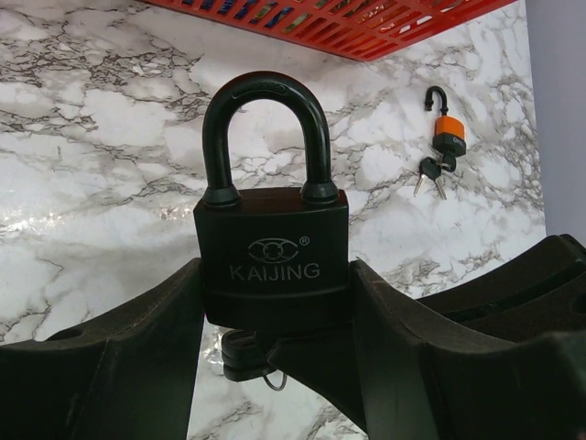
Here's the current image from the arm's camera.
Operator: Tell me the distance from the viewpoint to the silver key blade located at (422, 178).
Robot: roughly 17.6 in
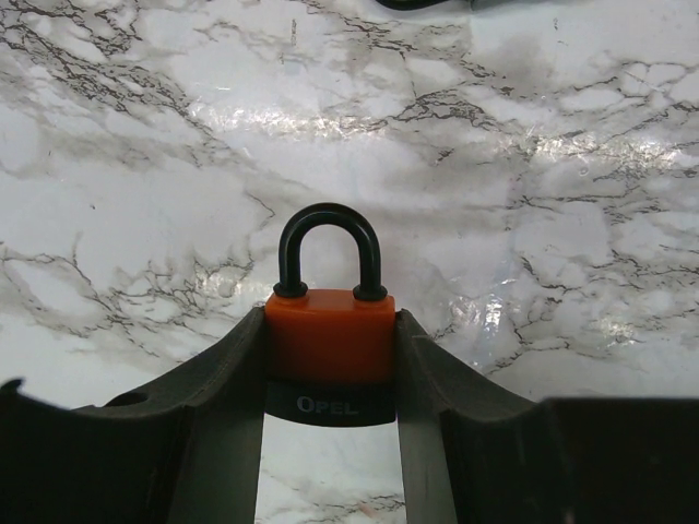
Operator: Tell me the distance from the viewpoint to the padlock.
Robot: roughly 5.2 in
